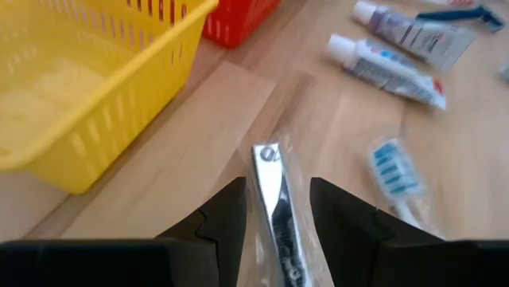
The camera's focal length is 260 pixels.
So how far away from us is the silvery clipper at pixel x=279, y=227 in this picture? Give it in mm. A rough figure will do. 122
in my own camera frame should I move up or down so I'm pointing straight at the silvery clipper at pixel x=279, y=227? down
